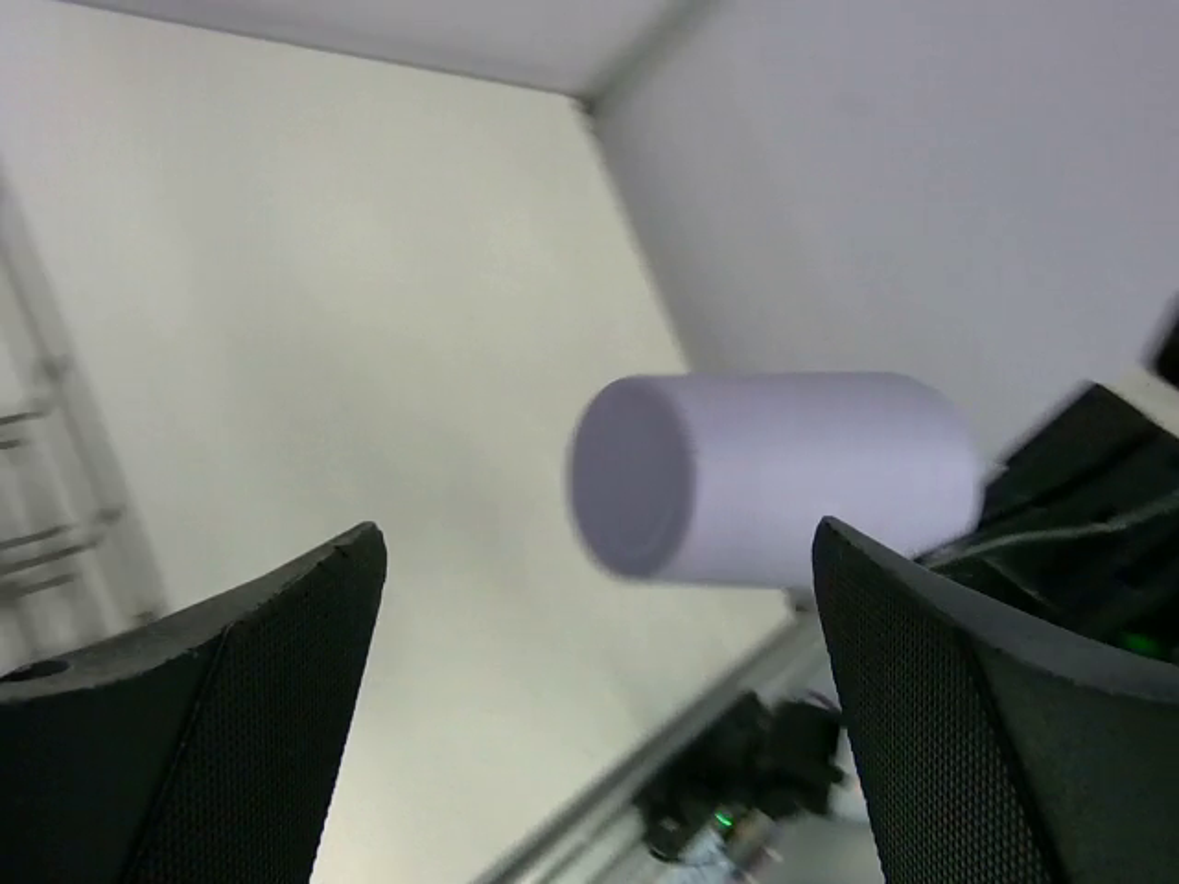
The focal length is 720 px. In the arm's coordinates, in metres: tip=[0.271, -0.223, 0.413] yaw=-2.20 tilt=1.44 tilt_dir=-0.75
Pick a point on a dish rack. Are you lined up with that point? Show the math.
Dish rack: at (80, 579)
Where the gripper would land if lowered straight down: (124, 732)
Error right in the picture ≈ -0.046 m
Error up in the picture ≈ 0.079 m
Picture right, in the arm's axes = (cos(yaw), sin(yaw)) = (cos(-2.20), sin(-2.20)) = (-0.589, -0.808)
Picture up, in the arm's axes = (-sin(yaw), cos(yaw)) = (0.808, -0.589)
Move = error right * picture right + error up * picture up = -0.046 * (-0.589, -0.808) + 0.079 * (0.808, -0.589) = (0.091, -0.009) m
New position = tip + move = (0.271, -0.223) + (0.091, -0.009) = (0.362, -0.232) m
Length of the move = sqrt(0.091^2 + (-0.009)^2) = 0.091 m
Lined up (within 0.02 m)? 0.091 >= 0.02, so no
